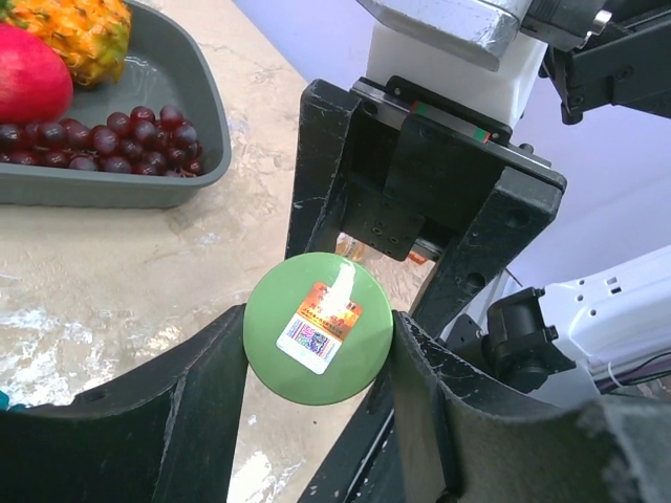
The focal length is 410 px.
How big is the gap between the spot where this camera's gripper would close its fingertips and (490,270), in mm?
67

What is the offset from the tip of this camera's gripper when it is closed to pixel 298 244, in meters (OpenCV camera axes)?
(-0.011, -0.029, 0.028)

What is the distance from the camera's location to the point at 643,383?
2.149 feet

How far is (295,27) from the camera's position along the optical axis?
2.351 feet

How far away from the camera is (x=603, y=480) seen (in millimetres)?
37

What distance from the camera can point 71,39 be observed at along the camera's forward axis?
35.3cm

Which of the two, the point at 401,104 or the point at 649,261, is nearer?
the point at 401,104

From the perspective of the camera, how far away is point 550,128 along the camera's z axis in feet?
1.943

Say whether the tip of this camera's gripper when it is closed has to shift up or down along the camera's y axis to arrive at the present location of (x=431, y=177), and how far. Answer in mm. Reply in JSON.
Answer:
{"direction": "up", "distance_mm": 55}

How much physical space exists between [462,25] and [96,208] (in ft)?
1.188

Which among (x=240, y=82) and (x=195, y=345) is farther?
(x=240, y=82)

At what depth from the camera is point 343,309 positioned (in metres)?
0.132

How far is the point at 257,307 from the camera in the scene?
0.439 ft

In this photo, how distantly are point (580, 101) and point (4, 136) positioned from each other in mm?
387

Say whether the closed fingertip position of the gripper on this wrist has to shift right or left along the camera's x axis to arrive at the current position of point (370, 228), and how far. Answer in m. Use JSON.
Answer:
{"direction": "right", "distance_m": 0.023}

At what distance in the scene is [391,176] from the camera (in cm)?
17.3

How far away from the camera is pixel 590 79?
18.3cm

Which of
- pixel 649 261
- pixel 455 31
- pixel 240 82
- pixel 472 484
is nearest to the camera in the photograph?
pixel 472 484

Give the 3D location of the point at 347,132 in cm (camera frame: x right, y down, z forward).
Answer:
(0.2, -4.4, 14.7)

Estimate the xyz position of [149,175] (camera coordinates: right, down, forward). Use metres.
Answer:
(-0.158, -0.065, 0.333)

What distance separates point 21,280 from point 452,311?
0.311 metres

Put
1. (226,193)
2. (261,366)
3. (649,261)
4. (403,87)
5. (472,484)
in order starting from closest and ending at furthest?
(472,484) → (261,366) → (403,87) → (649,261) → (226,193)

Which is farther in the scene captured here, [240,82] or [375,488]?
[240,82]

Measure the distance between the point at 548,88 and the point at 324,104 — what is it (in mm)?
553

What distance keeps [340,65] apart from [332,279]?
663mm

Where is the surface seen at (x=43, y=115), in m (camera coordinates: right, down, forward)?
(-0.244, -0.114, 0.330)

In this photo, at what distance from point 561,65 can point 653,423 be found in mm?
198
